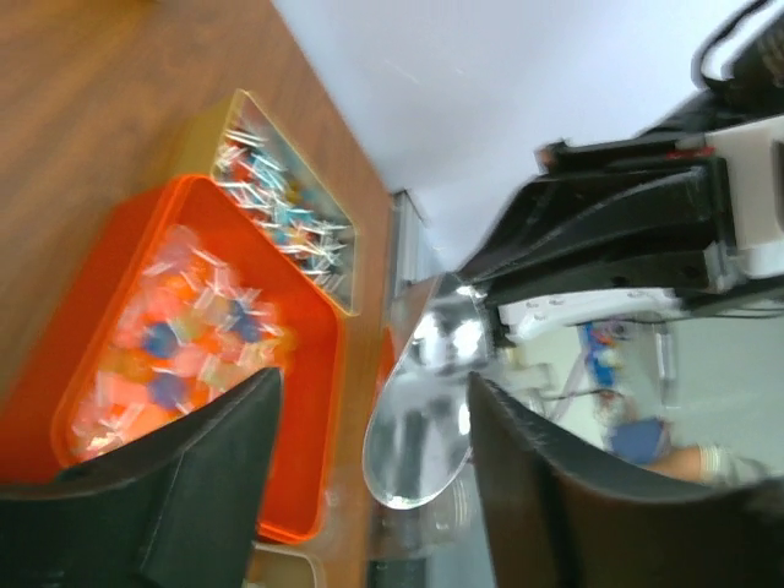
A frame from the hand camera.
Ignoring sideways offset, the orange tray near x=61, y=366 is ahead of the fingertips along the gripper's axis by 4 centimeters.
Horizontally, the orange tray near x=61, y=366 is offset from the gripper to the left.
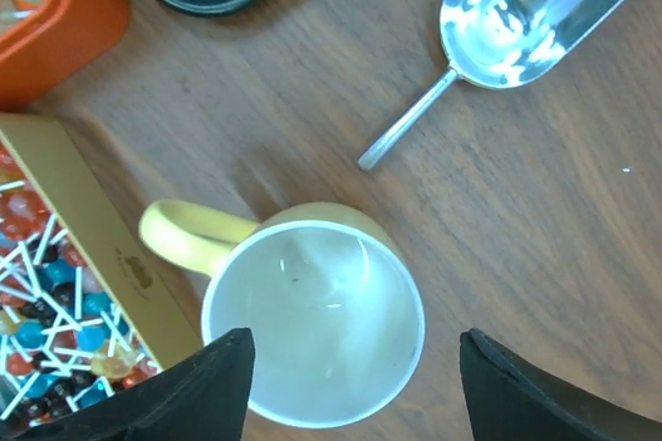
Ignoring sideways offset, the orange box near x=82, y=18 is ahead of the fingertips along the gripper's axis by 14 centimeters.
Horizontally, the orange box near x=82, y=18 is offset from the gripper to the left.
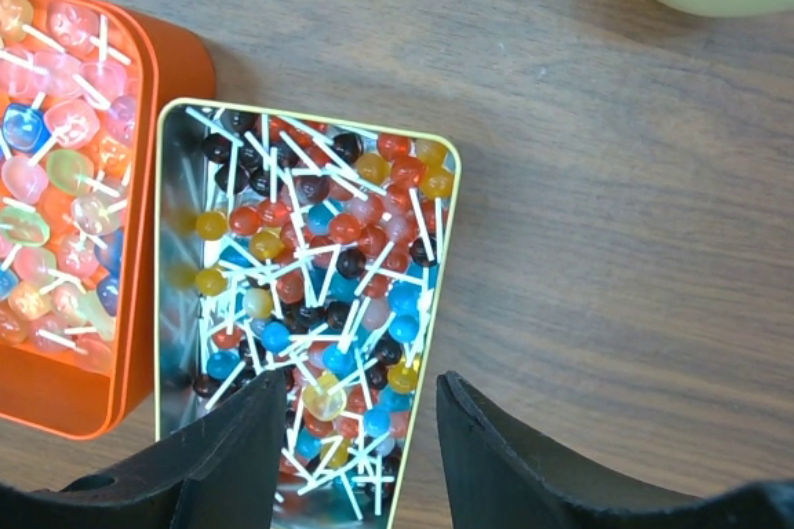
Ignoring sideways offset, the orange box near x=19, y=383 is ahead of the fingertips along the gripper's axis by 7 centimeters.
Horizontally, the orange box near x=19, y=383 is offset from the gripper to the left.
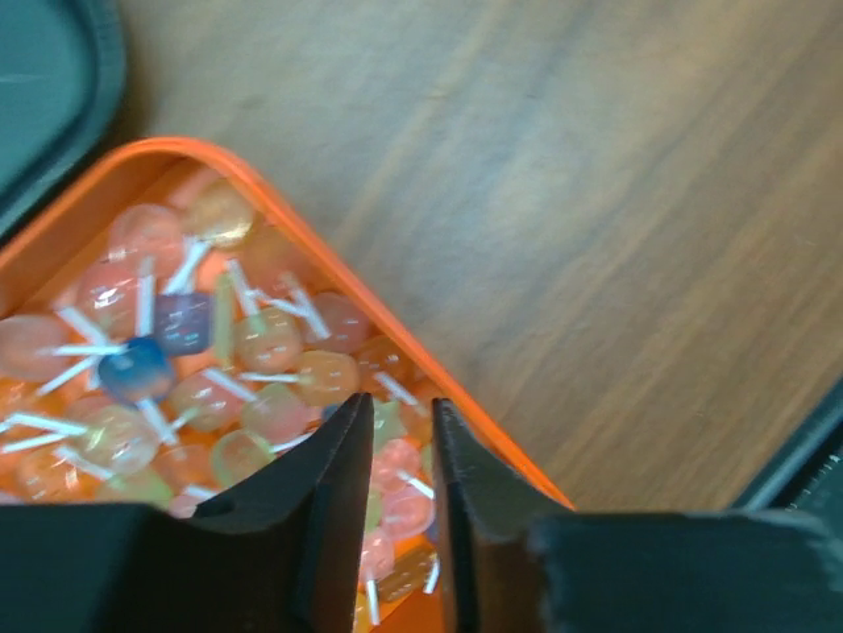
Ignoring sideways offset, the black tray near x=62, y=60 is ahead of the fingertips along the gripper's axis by 8 centimeters.
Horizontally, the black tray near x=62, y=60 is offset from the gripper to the left.
